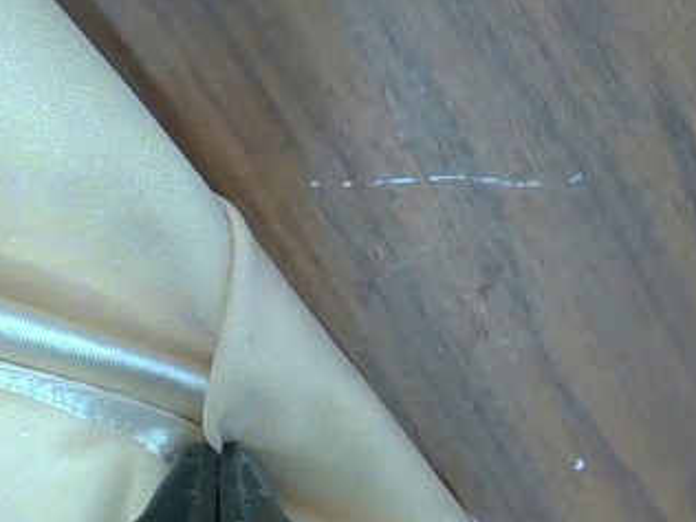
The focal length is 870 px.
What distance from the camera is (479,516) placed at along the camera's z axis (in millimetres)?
163

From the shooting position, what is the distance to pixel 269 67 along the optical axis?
14.0 centimetres

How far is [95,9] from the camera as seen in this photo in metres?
0.13

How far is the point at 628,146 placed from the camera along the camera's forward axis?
151mm

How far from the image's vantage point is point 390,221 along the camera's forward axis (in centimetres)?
14.8

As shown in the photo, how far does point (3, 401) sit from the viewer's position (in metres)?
0.14

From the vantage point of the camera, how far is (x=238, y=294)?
5.42 inches

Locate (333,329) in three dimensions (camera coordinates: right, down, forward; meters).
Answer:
(-0.003, 0.012, 0.151)

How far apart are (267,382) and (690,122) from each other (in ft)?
0.26

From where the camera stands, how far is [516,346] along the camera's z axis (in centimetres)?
15.7

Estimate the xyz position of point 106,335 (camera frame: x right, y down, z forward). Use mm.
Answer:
(-38, 12, 135)

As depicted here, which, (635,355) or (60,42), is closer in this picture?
(60,42)

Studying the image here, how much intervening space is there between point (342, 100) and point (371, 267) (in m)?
0.03

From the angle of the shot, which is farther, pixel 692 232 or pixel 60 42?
pixel 692 232

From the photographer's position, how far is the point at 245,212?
0.14 metres

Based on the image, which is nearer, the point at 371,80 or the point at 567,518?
the point at 371,80

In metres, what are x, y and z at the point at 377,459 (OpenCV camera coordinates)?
(0.005, 0.034, 0.148)

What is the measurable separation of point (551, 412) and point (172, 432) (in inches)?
2.69

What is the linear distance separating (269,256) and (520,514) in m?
0.07

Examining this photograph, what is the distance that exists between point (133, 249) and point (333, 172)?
3.5cm

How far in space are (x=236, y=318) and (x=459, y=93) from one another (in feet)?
0.17
